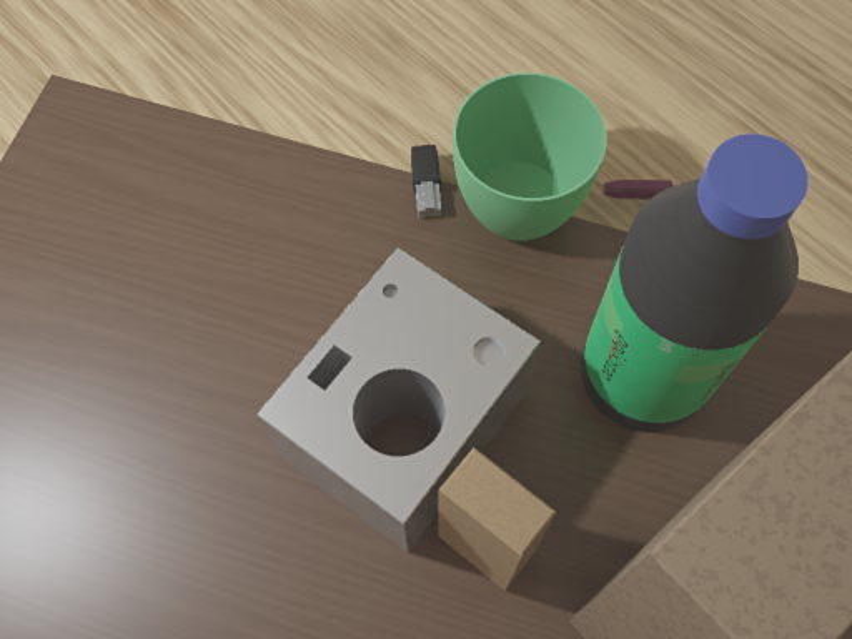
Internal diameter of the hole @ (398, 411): 3.6 cm
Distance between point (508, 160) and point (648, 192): 7.2 cm
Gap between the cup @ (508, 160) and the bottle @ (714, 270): 4.1 cm
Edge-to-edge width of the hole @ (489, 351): 1.3 cm
